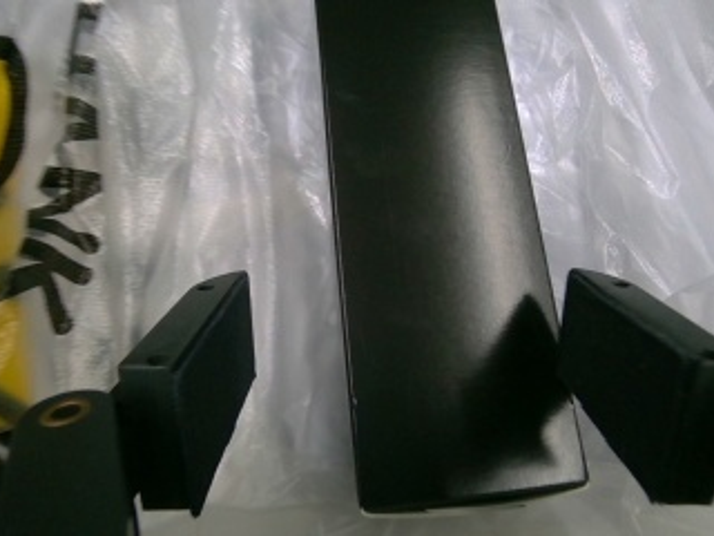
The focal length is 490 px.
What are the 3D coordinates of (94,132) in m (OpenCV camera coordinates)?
(-0.077, -0.040, 0.142)

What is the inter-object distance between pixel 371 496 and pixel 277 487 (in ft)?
0.180

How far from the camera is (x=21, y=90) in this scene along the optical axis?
136 millimetres

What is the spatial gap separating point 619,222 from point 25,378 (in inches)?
7.32

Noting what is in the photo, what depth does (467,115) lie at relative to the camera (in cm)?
11.9

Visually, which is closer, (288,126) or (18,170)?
(18,170)

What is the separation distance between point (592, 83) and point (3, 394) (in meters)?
0.207

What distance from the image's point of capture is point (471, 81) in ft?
0.397

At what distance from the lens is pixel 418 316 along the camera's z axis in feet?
0.348

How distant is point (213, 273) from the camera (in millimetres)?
147

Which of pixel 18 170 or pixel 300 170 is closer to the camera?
pixel 18 170

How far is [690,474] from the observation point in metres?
0.067

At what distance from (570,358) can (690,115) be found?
0.438 ft

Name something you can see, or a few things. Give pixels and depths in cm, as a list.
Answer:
- bag (654, 135): 17.1 cm
- box (440, 224): 11.2 cm

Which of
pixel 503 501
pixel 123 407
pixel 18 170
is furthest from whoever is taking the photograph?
pixel 18 170

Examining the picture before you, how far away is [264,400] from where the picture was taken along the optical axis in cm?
14.6

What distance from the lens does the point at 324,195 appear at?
16.4 cm

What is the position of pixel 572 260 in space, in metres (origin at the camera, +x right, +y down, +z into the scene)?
(0.075, -0.003, 0.166)
